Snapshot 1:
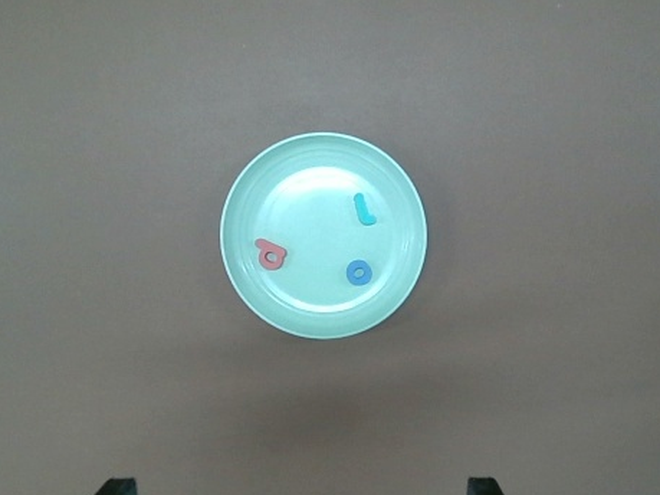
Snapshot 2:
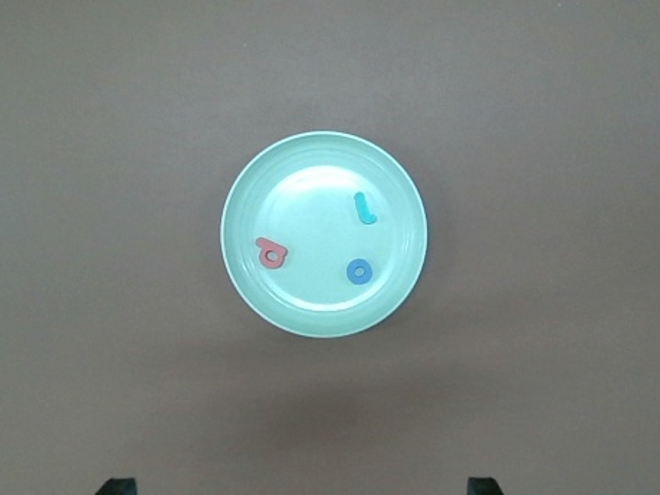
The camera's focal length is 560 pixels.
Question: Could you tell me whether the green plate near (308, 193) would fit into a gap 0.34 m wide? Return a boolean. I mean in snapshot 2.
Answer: True

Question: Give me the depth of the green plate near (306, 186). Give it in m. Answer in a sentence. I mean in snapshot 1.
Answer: The green plate near (306, 186) sits 0.545 m from the camera.

